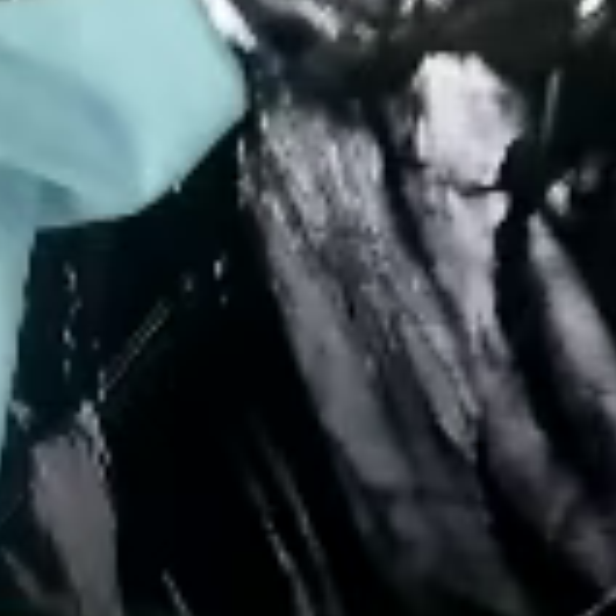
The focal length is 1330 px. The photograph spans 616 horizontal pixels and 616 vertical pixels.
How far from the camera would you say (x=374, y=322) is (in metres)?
0.361

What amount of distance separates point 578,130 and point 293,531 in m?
0.132

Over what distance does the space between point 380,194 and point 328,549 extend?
0.103 metres

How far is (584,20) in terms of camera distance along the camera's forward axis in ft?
1.100

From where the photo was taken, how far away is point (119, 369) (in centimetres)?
37.6

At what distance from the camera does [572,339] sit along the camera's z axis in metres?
0.354

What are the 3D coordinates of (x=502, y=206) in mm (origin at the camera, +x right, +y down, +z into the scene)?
(47, -25, 348)

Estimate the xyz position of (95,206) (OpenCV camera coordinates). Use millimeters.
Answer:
(-56, -27, 354)

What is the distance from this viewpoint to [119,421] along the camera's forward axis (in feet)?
1.250

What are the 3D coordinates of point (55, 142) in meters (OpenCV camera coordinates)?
(-0.064, -0.043, 0.340)

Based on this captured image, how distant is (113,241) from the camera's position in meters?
0.365

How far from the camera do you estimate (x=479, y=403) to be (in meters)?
0.363

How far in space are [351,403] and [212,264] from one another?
0.054 meters

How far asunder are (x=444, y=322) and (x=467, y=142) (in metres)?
0.046

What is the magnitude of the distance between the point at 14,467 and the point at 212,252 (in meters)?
0.092

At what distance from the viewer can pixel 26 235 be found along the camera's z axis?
341mm

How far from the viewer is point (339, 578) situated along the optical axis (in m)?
0.384

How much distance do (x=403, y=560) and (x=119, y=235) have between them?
0.121 metres
